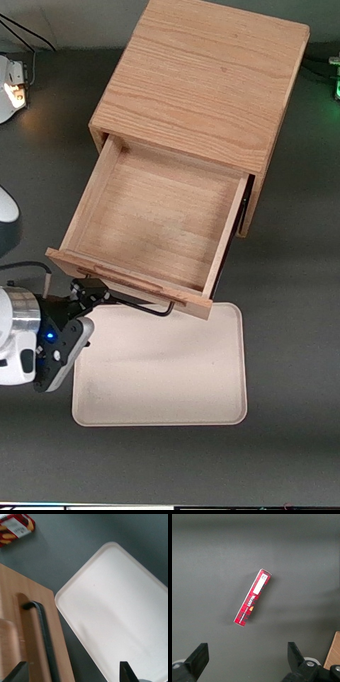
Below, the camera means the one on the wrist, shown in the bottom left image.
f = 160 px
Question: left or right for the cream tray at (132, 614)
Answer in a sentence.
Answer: The cream tray at (132, 614) lies to the gripper's right.

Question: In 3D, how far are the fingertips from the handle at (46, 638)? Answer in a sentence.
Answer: Right now, the handle at (46, 638) is 92 mm from the gripper tips.

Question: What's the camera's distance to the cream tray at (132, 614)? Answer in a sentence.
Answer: The camera depth at the cream tray at (132, 614) is 415 mm.

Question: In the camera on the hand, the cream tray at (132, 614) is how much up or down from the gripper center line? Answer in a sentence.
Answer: In tool coordinates, the vertical delta from the gripper's pointing axis to the cream tray at (132, 614) is 9 mm up.

